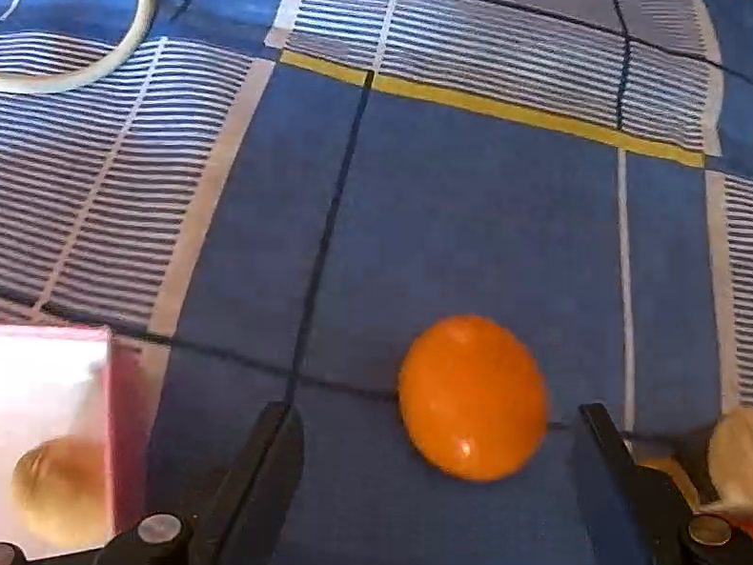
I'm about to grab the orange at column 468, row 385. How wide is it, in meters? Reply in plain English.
0.039 m or so.
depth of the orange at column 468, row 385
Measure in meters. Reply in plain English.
Approximately 0.128 m.
